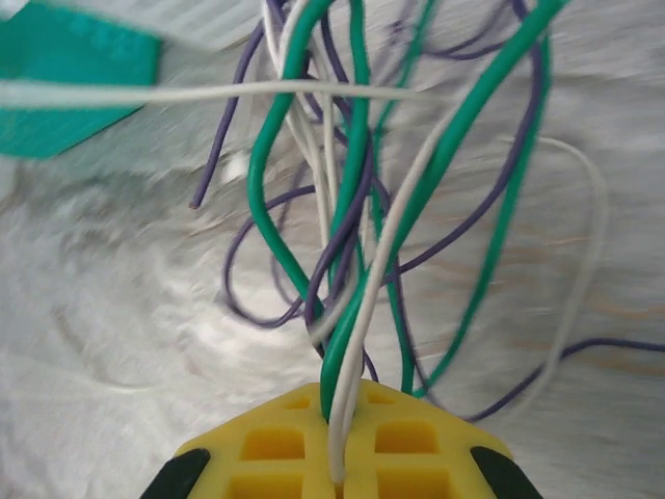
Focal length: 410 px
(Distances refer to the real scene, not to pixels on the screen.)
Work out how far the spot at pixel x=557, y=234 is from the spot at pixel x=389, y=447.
Around 9.2 cm.

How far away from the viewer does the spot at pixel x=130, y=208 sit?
Around 29.1 cm.

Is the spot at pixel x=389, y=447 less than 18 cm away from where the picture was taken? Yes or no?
Yes.

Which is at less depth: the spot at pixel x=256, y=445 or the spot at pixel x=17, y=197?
The spot at pixel x=256, y=445.

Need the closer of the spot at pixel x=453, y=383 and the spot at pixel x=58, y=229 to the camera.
The spot at pixel x=453, y=383.

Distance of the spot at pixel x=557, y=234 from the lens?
Around 12.8 cm.

